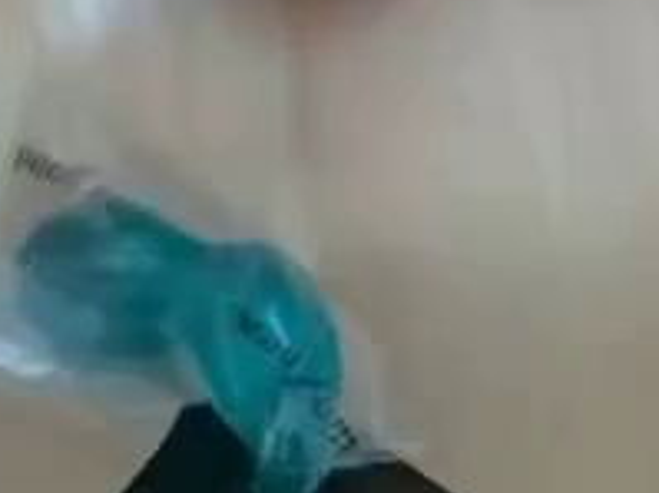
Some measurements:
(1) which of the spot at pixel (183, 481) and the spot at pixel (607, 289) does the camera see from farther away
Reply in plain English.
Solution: I'd go with the spot at pixel (607, 289).
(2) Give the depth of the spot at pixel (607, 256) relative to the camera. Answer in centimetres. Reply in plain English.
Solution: Close to 12.1 cm.
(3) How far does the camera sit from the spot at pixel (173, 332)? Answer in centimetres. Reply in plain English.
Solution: 10.7 cm or so.
